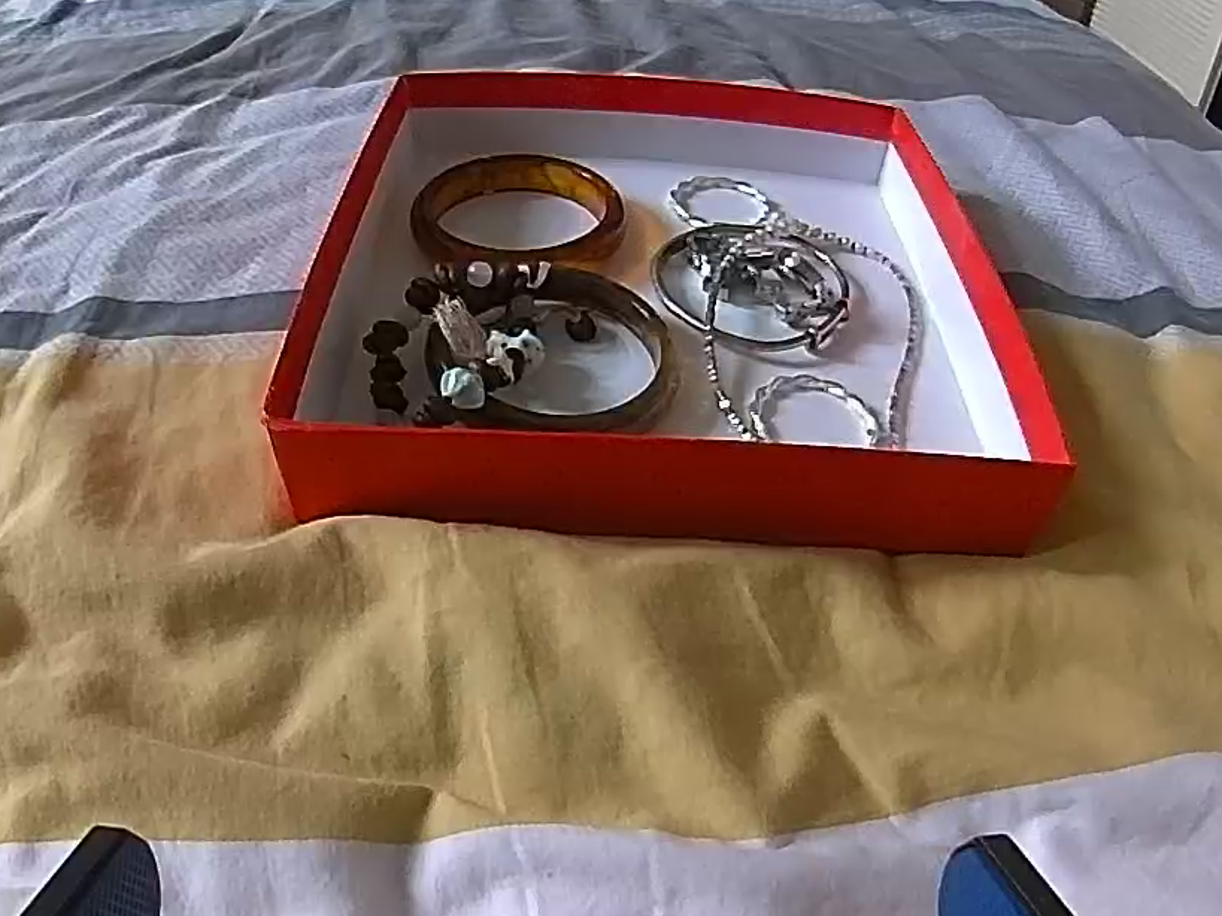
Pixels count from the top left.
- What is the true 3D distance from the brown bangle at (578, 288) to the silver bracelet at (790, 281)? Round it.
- They're about 8 cm apart.
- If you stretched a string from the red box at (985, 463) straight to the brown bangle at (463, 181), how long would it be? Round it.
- Roughly 22 cm in a straight line.
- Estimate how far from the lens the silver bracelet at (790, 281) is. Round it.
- Approximately 30 cm.
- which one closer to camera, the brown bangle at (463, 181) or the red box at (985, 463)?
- The red box is closer.
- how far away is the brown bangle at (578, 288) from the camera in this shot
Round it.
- Depth: 28 cm.
